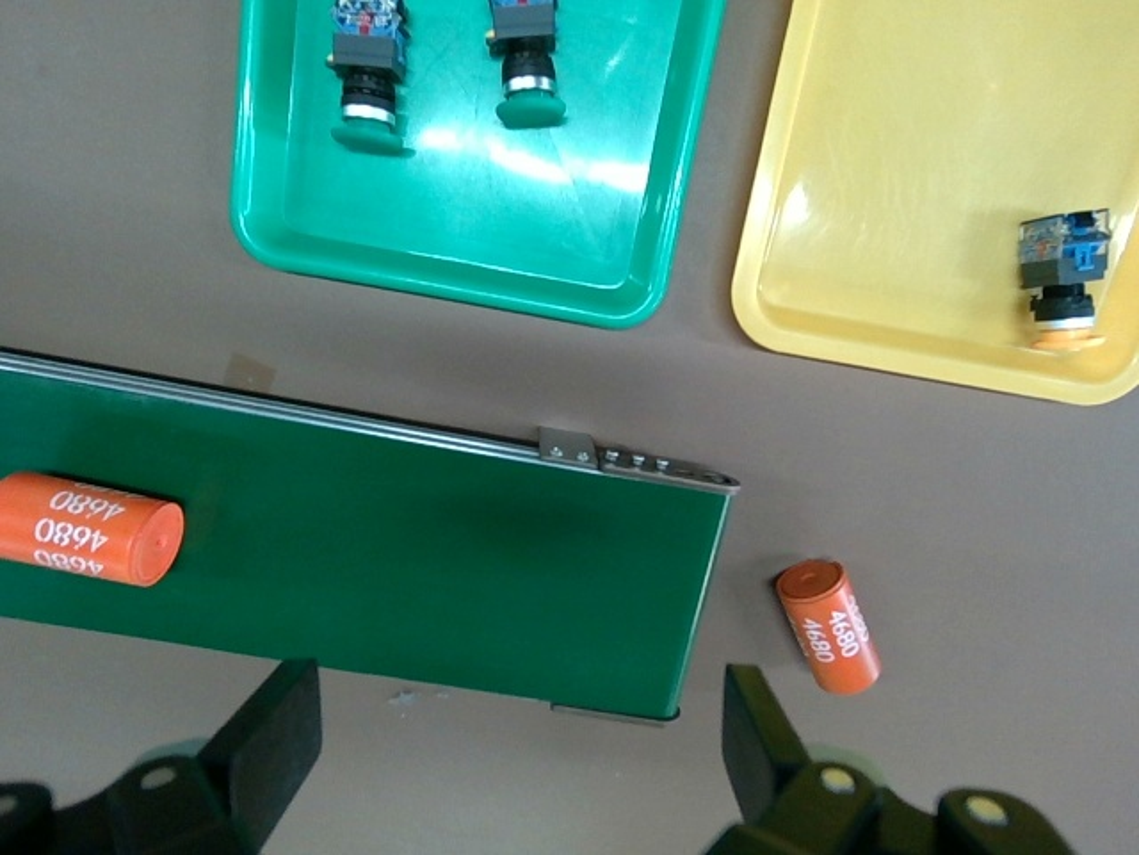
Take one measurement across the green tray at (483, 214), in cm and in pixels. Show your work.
Physical span ≈ 25.5 cm
Edge pixels: (233, 137), (691, 165)
Span in the image = √((691 - 233)² + (165 - 137)²) = 459 px
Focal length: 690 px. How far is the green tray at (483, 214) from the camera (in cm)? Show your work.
Distance = focal length · physical span / span in the image = 690 · 25.5 / 459 = 38.3 cm
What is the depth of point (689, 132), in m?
0.38
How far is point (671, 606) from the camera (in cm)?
40.7
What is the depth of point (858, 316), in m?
0.43
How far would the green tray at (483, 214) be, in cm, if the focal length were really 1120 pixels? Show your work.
Distance = focal length · physical span / span in the image = 1120 · 25.5 / 459 = 62.2 cm
